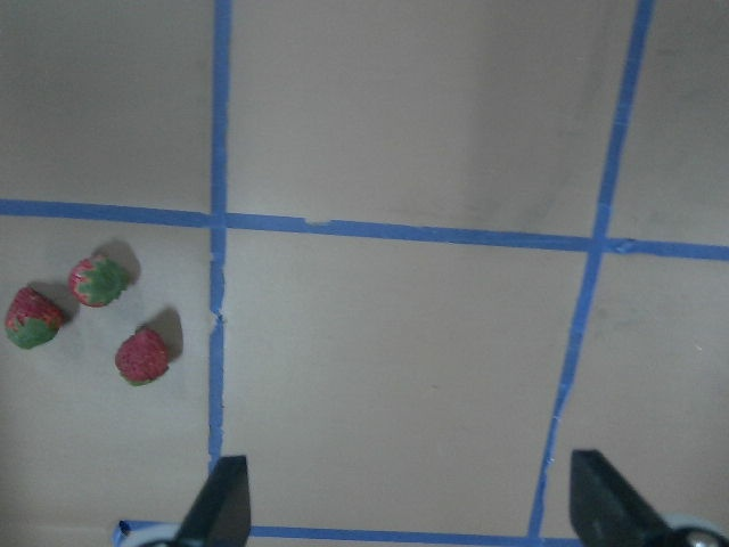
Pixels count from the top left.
| the strawberry located at <34, 319> horizontal side vs hand | left |
| forward reach from the gripper tips to the strawberry located at <34, 319> (millimeters) | 158 |
| Up/down (gripper camera) from the gripper axis to the strawberry located at <34, 319> | up |
